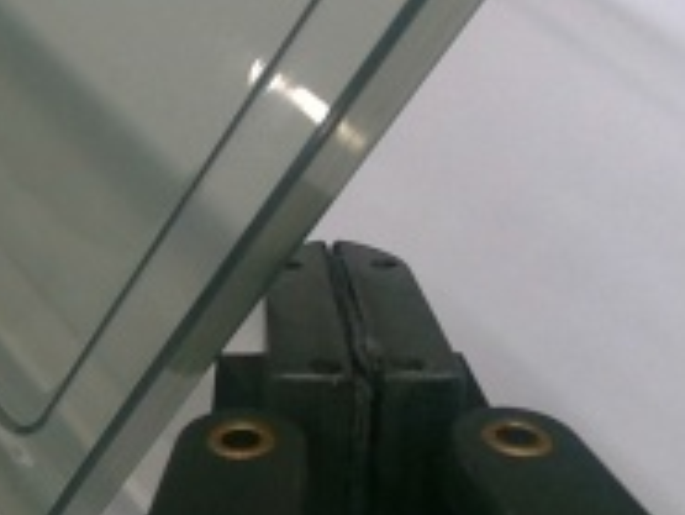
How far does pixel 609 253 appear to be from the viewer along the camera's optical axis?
157 millimetres

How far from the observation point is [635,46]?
0.581 feet

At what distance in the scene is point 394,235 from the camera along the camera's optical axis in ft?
0.513

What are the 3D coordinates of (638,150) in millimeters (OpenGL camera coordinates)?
(58, 21, -166)

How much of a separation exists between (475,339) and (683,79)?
7.4 cm

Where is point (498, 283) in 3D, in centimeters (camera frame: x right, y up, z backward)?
(2.8, -0.5, -15.3)

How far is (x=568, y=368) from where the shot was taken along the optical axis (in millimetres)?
147

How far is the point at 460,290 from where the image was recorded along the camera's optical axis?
15.2cm

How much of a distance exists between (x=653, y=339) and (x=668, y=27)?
72 millimetres

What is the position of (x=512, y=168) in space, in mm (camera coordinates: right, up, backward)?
(33, 18, -164)

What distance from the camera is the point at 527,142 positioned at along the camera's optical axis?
166 mm

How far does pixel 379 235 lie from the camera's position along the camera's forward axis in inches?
6.15

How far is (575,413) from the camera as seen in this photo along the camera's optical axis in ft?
0.470

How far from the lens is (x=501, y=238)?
0.157 metres
